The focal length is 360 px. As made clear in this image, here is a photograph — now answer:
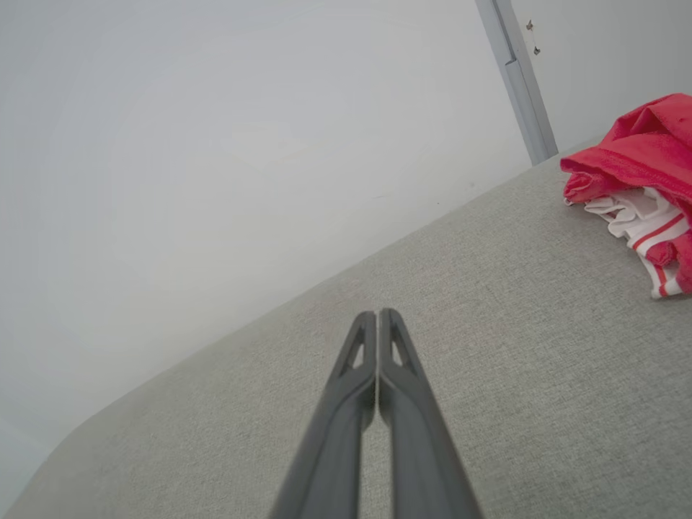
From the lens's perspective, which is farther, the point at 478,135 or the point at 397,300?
the point at 478,135

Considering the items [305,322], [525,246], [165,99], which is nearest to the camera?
[525,246]

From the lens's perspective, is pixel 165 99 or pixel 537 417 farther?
pixel 165 99

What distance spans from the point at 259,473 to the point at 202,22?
546mm

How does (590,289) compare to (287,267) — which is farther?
(287,267)

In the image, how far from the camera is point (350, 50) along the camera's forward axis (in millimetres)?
509

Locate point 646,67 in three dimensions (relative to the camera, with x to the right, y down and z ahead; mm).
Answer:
(497, -319, 539)

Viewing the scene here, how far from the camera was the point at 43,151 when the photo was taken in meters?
0.556

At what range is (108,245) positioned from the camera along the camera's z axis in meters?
0.629

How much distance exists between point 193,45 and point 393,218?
15.50 inches

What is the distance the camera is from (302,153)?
573mm

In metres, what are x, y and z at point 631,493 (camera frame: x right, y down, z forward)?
(0.123, 0.102, 0.142)

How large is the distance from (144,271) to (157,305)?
71mm

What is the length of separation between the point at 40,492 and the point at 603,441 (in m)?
0.667

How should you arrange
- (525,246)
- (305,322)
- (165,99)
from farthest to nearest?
(165,99) → (305,322) → (525,246)

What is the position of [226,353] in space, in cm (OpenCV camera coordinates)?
(-15.0, 11.9, 45.9)

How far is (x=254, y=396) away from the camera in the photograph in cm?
34.1

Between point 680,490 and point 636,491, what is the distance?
1.6 centimetres

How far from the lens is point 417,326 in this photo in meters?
0.288

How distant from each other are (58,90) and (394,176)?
50.7cm

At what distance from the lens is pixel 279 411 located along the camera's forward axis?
11.93 inches

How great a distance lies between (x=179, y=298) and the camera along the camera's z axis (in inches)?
26.65

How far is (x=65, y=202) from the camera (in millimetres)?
593
